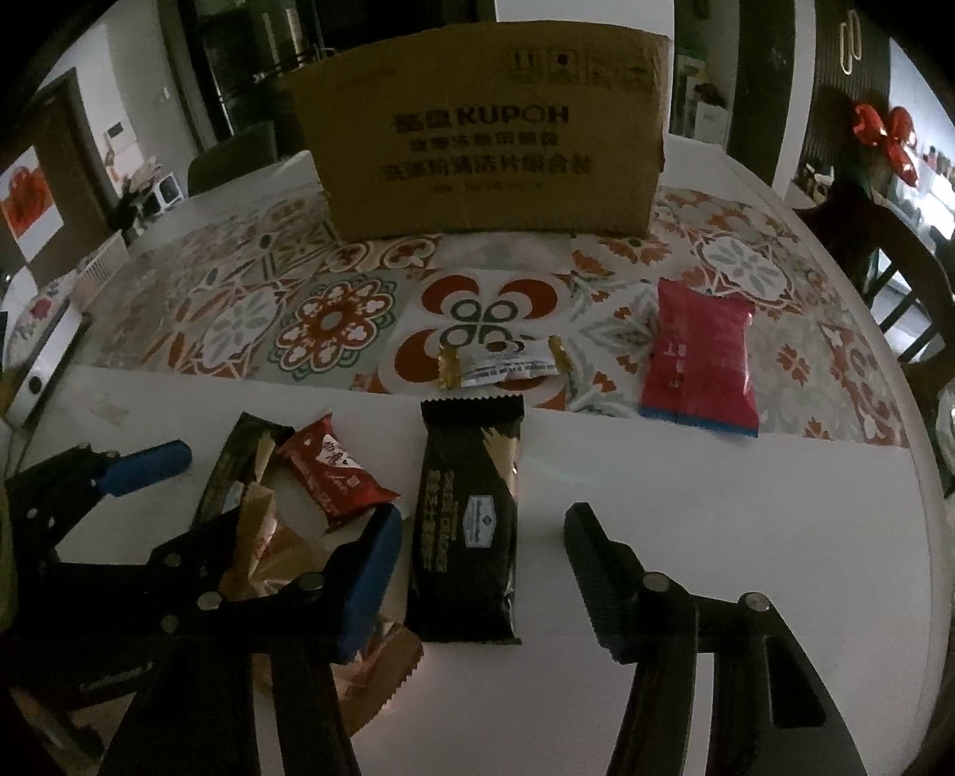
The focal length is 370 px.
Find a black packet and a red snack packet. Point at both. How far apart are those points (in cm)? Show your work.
Black packet: at (465, 516), depth ≈ 11.9 cm
Red snack packet: at (698, 381), depth ≈ 13.6 cm
Difference in the image plane ≈ 10.7 cm
Depth difference = 13.6 − 11.9 = 1.7 cm
Total distance = √(difference in the image plane² + depth difference²) = √(10.7² + 1.7²) = 10.8 cm
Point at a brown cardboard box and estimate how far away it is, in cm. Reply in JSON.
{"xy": [518, 125], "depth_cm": 16.4}
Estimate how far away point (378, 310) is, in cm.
20.0
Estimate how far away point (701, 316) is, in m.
0.14
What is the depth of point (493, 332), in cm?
17.9
